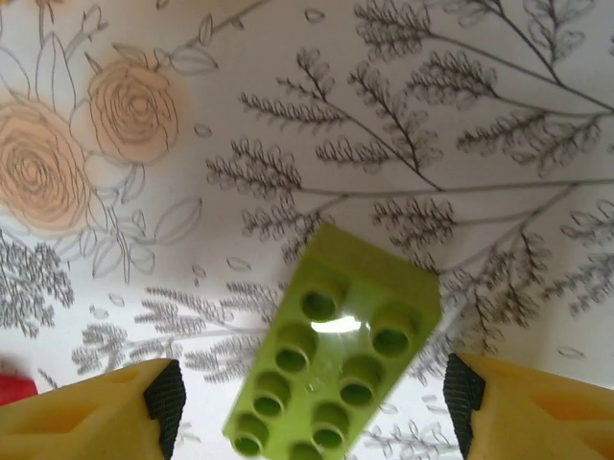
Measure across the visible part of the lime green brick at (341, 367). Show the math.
Physical size ≈ 3.0 cm
Edge pixels: (268, 331), (391, 391)
Size in pixels = √((391 − 268)² + (391 − 331)²) = 137 px
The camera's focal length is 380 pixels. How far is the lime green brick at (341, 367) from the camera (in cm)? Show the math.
Depth = focal length × physical size / size in pixels = 380 × 3.0 / 137 = 8.3 cm
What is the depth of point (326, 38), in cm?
8.0
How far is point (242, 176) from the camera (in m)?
0.10
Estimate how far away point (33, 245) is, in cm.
12.2
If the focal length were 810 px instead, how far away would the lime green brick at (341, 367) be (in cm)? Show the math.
Depth = focal length × physical size / size in pixels = 810 × 3.0 / 137 = 17.7 cm
